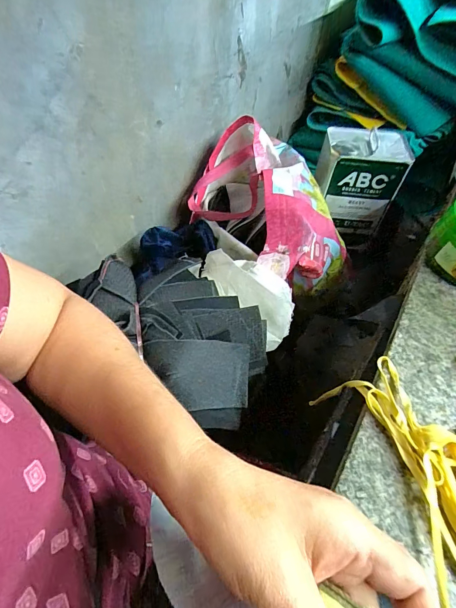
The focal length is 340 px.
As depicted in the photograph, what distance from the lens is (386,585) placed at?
15.3 centimetres

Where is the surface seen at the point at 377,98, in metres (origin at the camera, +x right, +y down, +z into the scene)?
(0.357, -0.491, 0.816)

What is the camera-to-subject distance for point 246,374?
40.3cm

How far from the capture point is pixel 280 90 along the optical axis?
30.20 inches

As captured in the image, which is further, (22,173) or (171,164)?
(171,164)

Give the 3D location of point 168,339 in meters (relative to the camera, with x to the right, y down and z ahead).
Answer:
(-0.065, 0.039, 0.376)

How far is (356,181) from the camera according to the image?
25.49 inches

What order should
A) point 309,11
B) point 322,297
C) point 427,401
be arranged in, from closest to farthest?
1. point 427,401
2. point 322,297
3. point 309,11

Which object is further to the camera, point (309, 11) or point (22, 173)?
point (309, 11)

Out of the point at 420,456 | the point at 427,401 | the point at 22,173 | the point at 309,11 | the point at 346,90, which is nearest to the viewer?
the point at 420,456

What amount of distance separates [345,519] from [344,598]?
3.4 cm

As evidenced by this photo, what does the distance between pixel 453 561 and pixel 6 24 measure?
0.62 m

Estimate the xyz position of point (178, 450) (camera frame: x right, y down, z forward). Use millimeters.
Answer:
(-27, 79, 185)

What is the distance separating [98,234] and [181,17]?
0.34 m

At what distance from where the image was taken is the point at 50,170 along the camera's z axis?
45.8 cm

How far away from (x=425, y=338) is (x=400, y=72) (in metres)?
0.71

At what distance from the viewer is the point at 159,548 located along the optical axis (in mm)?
209

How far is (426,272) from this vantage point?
38.3cm

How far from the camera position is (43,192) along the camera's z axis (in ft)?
1.52

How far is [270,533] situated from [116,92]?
1.783ft

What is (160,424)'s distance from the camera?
7.86 inches

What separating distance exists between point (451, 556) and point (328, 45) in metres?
1.04
